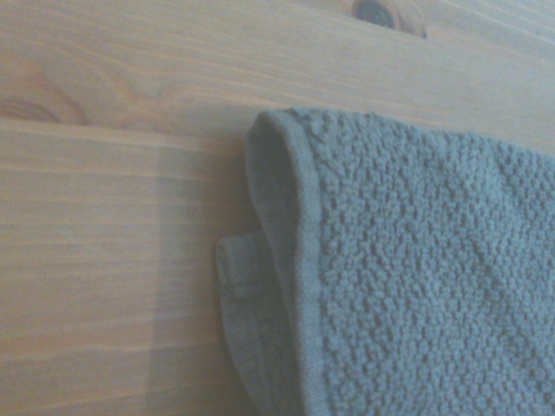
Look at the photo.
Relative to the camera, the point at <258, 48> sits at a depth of 15.5 cm.
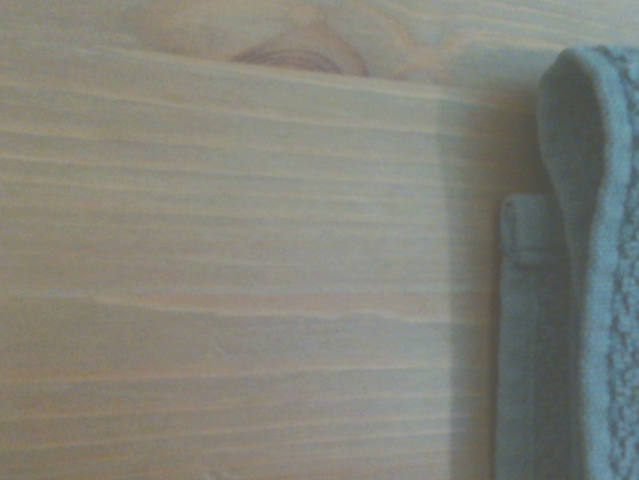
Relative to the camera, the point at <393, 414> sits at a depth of 15.9 cm.
